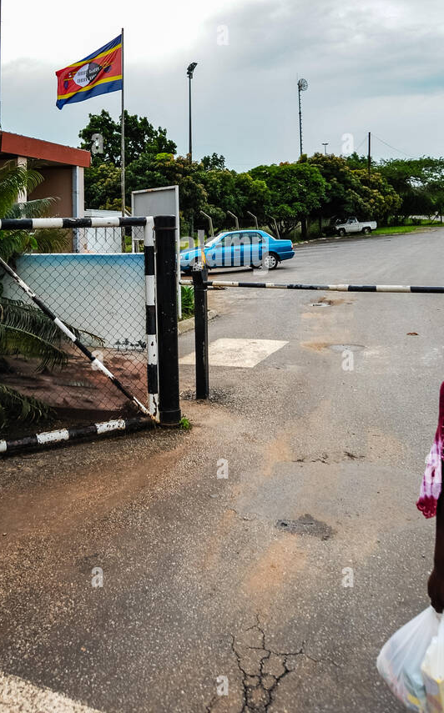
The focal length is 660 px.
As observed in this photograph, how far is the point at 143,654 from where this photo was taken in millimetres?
2781

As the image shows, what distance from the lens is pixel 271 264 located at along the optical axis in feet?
68.1

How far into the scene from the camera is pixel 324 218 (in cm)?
4807

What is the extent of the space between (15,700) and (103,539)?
1.21 m

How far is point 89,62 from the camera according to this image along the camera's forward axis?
49.7 feet

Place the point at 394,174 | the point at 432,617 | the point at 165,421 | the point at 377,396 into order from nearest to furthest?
1. the point at 432,617
2. the point at 165,421
3. the point at 377,396
4. the point at 394,174

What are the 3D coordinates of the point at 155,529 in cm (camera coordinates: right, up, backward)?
(-38, -97, -385)

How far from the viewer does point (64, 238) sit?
21.7ft

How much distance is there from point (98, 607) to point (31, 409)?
2614mm

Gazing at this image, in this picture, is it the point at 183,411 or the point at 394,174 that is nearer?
the point at 183,411

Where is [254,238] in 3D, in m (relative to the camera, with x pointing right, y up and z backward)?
(1.04, 3.74, -20.60)

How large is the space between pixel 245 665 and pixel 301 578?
70cm

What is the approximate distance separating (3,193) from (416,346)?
233 inches

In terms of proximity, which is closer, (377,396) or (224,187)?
(377,396)

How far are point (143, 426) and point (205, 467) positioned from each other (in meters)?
0.91

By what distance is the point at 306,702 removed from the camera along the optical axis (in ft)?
8.20

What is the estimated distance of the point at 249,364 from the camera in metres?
8.07

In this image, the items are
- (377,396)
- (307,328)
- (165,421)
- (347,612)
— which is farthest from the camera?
(307,328)

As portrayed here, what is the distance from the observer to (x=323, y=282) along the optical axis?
1675cm

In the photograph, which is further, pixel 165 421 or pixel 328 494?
pixel 165 421

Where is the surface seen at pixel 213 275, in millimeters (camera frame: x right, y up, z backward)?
(-252, 2353, -18876)

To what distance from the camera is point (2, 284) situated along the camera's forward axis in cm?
565

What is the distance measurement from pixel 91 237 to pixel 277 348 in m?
10.8
